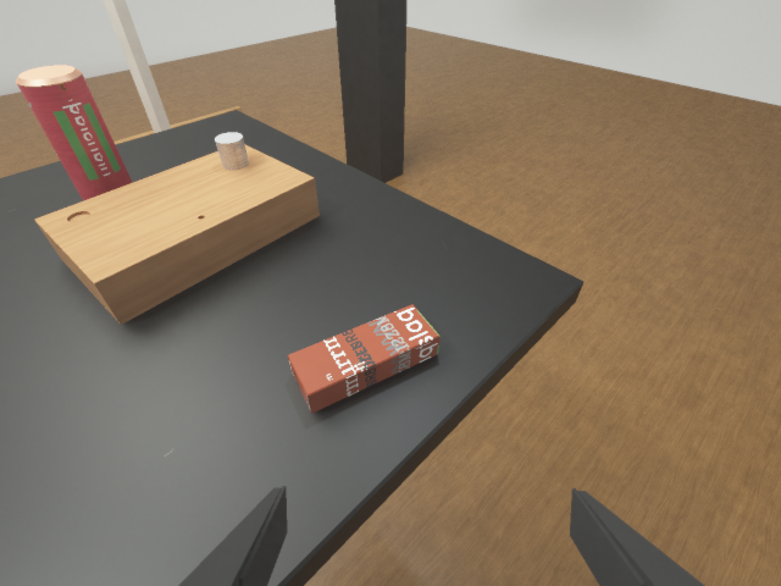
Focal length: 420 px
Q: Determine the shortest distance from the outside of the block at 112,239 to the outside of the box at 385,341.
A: Roughly 0.142 metres
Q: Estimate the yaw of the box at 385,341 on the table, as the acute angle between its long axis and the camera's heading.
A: Roughly 60°
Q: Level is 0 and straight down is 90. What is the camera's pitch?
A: Roughly 43°
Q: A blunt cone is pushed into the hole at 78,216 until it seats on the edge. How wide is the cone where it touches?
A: Roughly 0.018 metres
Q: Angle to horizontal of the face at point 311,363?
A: Roughly 0°
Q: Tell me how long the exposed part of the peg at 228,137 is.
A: Roughly 0.029 metres
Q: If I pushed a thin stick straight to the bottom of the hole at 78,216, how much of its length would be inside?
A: Roughly 0.003 metres
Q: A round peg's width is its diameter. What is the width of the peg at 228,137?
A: Roughly 0.028 metres
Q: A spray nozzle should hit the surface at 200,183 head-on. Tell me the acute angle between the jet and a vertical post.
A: Roughly 0°
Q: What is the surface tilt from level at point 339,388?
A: Roughly 89°
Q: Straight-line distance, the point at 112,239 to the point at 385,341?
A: Roughly 0.245 metres
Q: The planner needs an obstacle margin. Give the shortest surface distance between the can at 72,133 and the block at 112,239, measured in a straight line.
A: Roughly 0.049 metres
